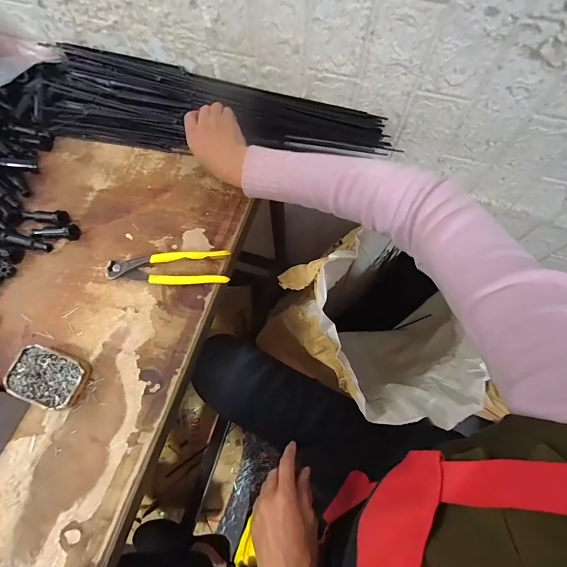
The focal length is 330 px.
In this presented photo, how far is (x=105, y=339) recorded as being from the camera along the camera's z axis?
42.7cm

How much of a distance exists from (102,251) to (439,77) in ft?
1.688

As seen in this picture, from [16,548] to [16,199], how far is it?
44.7cm

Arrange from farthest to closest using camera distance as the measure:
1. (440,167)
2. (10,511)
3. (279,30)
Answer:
(440,167), (279,30), (10,511)

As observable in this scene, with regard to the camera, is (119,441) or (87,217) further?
(87,217)

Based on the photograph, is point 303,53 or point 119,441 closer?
point 119,441

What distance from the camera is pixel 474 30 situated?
368 mm

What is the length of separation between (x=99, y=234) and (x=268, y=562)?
465mm

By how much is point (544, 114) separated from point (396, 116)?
0.184 m

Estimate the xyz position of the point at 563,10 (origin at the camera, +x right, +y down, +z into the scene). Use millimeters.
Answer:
(279, -271, 326)

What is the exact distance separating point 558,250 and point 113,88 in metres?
0.853

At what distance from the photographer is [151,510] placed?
931mm

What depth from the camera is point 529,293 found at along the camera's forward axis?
0.795ft

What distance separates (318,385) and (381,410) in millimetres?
115

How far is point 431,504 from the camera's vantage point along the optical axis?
0.778 ft

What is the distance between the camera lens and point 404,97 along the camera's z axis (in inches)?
18.24

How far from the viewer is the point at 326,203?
1.357 feet

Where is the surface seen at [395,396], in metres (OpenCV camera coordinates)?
(0.178, 0.180, 0.521)

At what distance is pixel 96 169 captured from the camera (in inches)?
20.49

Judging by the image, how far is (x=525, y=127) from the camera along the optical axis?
0.448 m

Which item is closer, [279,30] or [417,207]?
[417,207]

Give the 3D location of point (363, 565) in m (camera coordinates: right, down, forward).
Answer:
(0.067, 0.235, 0.274)

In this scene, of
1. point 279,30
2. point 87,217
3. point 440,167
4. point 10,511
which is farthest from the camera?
point 440,167
